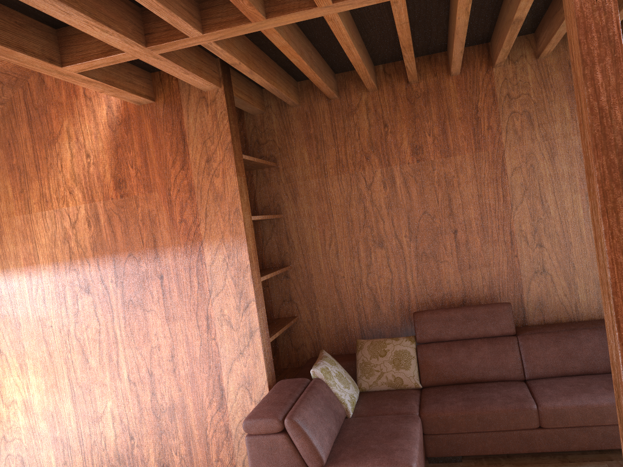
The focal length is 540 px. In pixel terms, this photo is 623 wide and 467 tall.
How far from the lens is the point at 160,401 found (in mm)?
3317

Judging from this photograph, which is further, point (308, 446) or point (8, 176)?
point (8, 176)

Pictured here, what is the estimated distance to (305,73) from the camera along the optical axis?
307cm

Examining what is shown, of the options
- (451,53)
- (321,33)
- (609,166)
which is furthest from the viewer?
(451,53)

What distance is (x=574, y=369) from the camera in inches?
127

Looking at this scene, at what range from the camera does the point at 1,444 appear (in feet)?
11.8

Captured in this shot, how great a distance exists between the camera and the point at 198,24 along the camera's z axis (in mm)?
2232

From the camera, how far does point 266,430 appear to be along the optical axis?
2576 mm

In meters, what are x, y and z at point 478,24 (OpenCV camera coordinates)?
(0.93, -1.25, 3.18)

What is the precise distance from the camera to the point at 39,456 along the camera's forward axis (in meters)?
3.53

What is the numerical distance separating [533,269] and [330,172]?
60.3 inches

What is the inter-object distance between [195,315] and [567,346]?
226 centimetres

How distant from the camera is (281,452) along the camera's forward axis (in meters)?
2.56

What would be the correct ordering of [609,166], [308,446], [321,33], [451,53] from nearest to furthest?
1. [609,166]
2. [308,446]
3. [321,33]
4. [451,53]

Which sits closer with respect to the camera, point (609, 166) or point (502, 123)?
point (609, 166)

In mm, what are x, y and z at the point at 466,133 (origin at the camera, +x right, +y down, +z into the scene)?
(988, -699, 3653)

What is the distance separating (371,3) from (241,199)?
1379mm

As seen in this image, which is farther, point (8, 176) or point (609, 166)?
point (8, 176)

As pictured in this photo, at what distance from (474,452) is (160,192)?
2.34m

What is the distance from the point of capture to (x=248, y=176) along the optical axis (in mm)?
3999

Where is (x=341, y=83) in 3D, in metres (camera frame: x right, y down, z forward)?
(0.15, -1.09, 3.81)

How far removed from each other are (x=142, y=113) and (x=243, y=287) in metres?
1.21

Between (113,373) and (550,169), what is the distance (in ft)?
10.2
